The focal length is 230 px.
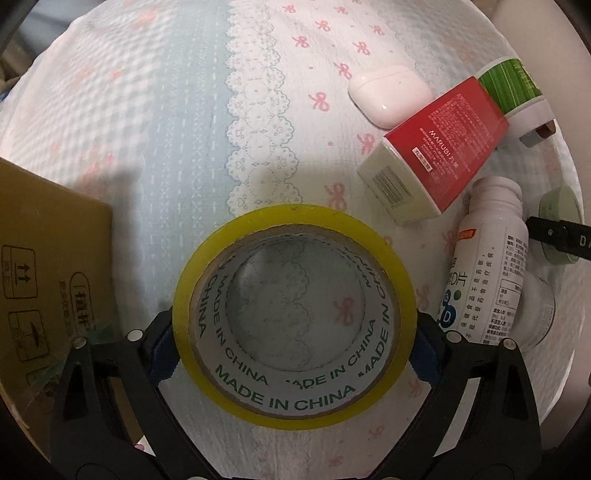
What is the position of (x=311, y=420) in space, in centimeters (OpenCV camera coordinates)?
(0.7, 8.3, 7.3)

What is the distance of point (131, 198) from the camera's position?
10.9 centimetres

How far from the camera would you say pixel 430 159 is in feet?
0.270

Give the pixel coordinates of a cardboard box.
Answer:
[44,265]

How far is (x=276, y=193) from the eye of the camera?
0.113 m

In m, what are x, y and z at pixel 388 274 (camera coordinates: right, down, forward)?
(0.036, 0.017, 0.081)

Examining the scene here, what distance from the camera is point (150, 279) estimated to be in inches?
4.12

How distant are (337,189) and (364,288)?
5.3 centimetres

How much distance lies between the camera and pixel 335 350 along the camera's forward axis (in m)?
0.110

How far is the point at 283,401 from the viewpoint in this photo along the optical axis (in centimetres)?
8.2

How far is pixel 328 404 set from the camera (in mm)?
79

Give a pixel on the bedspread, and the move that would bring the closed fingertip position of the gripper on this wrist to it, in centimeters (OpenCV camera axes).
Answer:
[166,122], offset (-8.2, -10.3, -1.4)

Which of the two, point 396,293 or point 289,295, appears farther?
point 289,295

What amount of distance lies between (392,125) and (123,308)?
20.1 cm

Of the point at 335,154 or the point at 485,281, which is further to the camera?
the point at 335,154

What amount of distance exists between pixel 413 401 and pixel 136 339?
0.165 m

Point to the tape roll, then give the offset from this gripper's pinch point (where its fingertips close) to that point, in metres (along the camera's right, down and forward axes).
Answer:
[293, 314], offset (-0.001, 0.009, -0.019)

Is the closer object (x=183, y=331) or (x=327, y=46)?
(x=183, y=331)

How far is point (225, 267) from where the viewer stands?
0.091m

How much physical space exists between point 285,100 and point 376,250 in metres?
0.099
